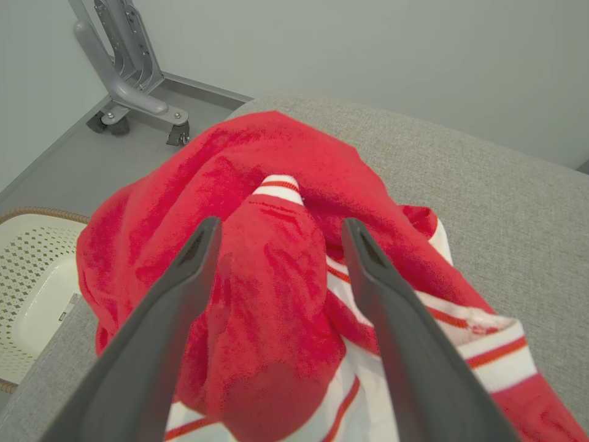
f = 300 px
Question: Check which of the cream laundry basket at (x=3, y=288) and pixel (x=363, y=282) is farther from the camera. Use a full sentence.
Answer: Measured from the camera, the farther of the cream laundry basket at (x=3, y=288) and pixel (x=363, y=282) is the cream laundry basket at (x=3, y=288).

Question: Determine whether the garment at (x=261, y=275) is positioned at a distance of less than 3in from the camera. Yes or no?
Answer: no

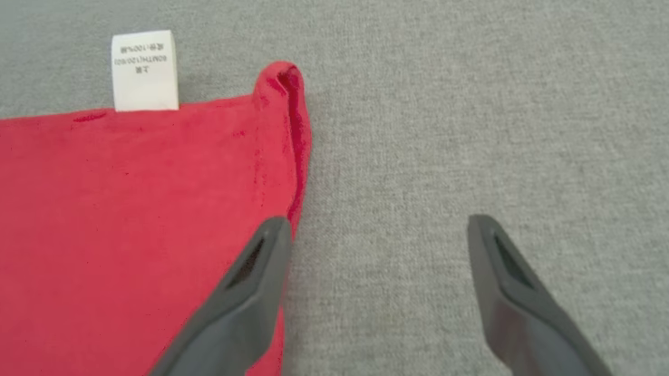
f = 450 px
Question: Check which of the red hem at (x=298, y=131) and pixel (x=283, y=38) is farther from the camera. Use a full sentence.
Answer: Measured from the camera, the farther of the red hem at (x=298, y=131) and pixel (x=283, y=38) is pixel (x=283, y=38).

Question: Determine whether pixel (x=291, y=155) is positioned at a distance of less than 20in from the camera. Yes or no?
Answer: yes

